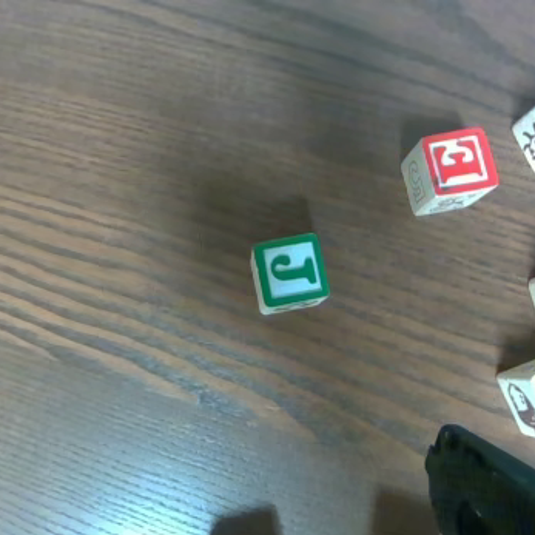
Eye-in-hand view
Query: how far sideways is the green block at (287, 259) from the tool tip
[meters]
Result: Right 0.040 meters
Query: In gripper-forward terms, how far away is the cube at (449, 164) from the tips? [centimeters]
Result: 16.1 centimeters
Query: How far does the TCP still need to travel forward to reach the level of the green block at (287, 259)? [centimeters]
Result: 13.8 centimeters
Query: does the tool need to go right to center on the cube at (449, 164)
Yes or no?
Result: Yes
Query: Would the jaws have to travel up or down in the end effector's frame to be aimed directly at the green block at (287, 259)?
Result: Down
